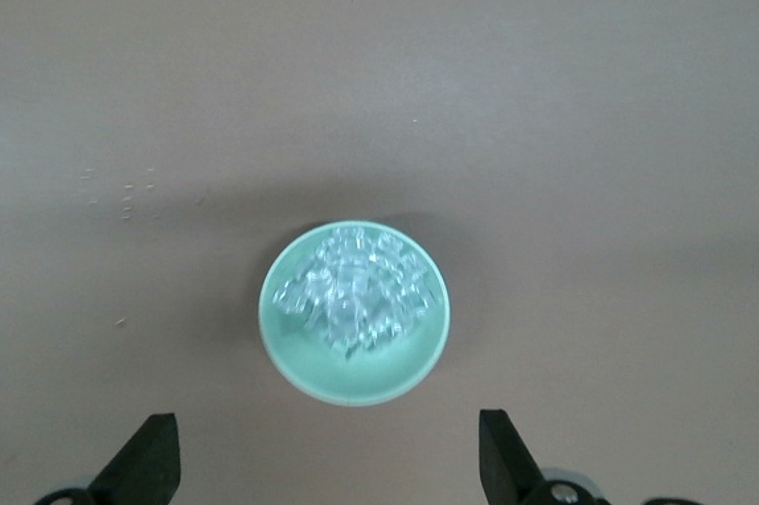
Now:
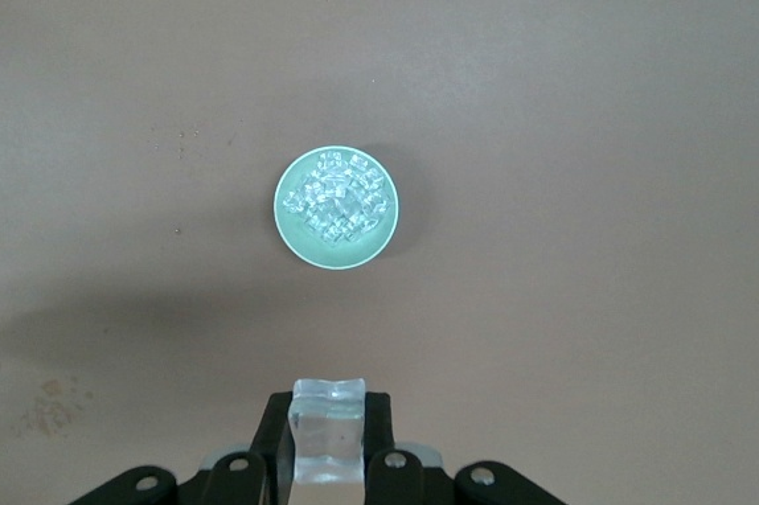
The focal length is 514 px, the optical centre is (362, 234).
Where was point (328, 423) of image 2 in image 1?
out of view
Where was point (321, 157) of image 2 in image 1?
[335, 234]
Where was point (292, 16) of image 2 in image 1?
[299, 21]
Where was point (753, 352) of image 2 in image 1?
out of view
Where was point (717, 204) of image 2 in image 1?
out of view
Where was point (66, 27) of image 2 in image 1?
out of view
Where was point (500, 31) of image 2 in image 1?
[606, 56]
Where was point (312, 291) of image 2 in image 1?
[311, 416]
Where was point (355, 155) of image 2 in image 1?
[384, 234]
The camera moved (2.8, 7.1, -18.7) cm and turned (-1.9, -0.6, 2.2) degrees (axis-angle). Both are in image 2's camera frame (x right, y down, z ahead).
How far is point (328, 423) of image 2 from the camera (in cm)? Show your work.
Match in image 1: out of view, so can't triangulate
Depth ~ 14.2 cm
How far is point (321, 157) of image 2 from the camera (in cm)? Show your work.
Match in image 1: (335, 234)
Lens distortion: small
With the camera's turn undone = (335, 234) rotated by (1.9, 0.6, -2.2) degrees = (340, 218)
Disparity in y = 218 - 157 = 61 px
Pixels from centre = 218 - 234 = -16 px
Depth = (focal length * move down - pixels from centre * move ahead) / disparity = (514 * 7.1 - (-16) * (-18.7)) / 61 = (3649.4 - 299.2) / 61 = 3350.2 / 61 = 54.9 cm
